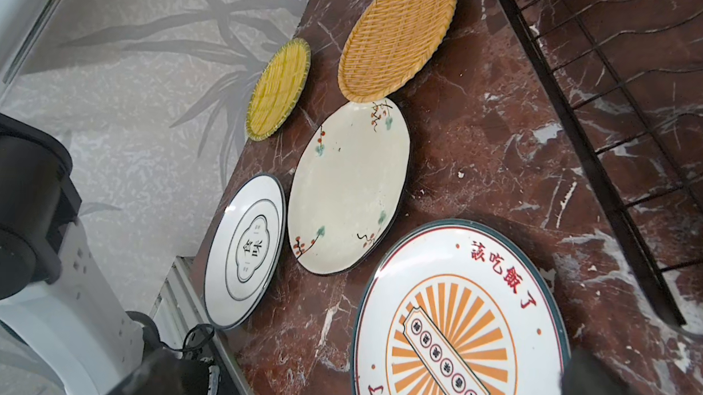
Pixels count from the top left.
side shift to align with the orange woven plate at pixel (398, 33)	4.4cm to the right
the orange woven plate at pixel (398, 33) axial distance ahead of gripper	42.2cm
